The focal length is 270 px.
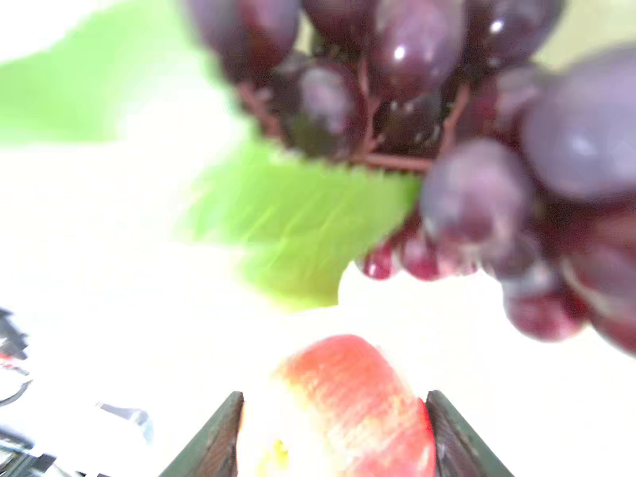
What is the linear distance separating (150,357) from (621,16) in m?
0.311

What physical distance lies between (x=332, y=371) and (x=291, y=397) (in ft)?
0.042

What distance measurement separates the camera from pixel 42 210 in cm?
16.5

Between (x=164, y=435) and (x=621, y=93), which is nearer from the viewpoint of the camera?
(x=621, y=93)

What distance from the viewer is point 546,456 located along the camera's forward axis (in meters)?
0.165

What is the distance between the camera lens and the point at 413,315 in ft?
0.440

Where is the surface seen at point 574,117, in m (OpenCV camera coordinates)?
(0.035, -0.015, 0.034)

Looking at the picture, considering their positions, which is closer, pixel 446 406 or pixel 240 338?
pixel 446 406

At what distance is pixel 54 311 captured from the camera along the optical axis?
227mm

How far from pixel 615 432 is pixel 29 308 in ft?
1.403

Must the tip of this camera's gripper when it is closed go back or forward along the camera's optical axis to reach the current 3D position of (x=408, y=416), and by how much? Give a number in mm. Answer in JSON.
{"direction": "back", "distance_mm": 21}

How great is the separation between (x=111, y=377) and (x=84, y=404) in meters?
0.119

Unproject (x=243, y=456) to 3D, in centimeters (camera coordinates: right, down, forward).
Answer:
(-2.1, 5.8, 7.4)

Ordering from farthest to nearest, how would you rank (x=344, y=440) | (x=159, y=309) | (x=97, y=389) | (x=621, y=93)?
1. (x=97, y=389)
2. (x=159, y=309)
3. (x=344, y=440)
4. (x=621, y=93)

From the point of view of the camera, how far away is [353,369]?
75 mm

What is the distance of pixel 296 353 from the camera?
0.290 ft

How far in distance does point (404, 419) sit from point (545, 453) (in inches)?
7.33

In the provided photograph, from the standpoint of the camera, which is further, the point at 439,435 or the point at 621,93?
the point at 439,435

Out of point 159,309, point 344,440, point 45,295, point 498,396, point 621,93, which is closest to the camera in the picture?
point 621,93

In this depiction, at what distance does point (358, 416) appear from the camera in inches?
2.69

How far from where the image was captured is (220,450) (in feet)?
0.233

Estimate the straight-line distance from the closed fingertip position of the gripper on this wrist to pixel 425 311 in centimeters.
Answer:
6.6

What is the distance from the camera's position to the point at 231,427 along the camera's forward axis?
78mm

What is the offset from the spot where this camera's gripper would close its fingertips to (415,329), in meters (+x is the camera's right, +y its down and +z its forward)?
(0.048, -0.009, 0.047)

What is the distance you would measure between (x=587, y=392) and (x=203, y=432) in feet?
0.622

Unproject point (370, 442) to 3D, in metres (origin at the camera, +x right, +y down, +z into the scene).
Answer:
(0.014, 0.049, 0.065)

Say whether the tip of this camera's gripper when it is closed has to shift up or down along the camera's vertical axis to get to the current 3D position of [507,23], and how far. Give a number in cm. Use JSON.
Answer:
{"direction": "up", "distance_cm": 9.3}
